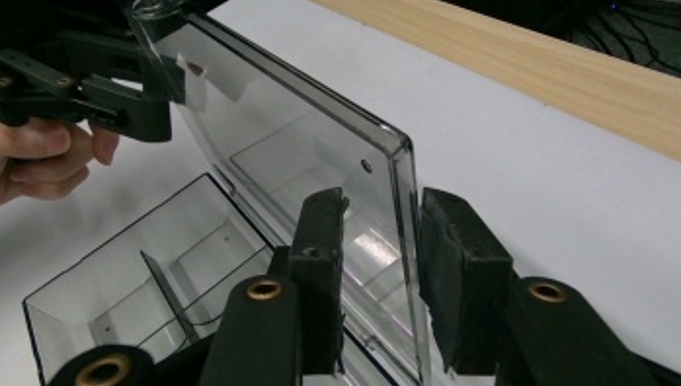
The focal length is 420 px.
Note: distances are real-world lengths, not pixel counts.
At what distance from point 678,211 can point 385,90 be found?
8.17 inches

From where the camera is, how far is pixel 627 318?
0.648ft

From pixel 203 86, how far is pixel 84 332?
0.601 feet

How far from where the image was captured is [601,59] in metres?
0.333

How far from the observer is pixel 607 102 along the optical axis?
30.6 cm

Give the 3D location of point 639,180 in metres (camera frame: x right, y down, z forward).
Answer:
(0.170, -0.007, 0.240)

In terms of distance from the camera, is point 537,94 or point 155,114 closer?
point 155,114

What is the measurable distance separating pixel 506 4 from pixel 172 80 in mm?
1326

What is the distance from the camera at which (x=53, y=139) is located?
202 millimetres

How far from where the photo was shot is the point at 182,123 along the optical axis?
38.3 cm

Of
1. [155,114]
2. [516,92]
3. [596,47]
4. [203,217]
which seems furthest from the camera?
[596,47]

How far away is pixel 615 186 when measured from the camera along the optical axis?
0.793 ft

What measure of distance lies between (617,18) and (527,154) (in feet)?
4.587

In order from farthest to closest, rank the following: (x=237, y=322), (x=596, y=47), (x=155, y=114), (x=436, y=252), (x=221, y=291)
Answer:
1. (x=596, y=47)
2. (x=221, y=291)
3. (x=155, y=114)
4. (x=436, y=252)
5. (x=237, y=322)

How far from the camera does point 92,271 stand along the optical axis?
0.801ft

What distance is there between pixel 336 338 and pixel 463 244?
2.8 cm

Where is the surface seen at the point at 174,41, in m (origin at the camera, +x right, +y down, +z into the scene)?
(-0.068, -0.062, 0.173)

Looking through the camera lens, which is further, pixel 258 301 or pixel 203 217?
pixel 203 217

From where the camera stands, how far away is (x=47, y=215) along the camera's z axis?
1.130 ft

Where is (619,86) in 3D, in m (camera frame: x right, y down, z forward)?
(0.206, -0.079, 0.311)

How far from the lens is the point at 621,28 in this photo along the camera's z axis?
129.2 cm

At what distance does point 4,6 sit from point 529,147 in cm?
30.8
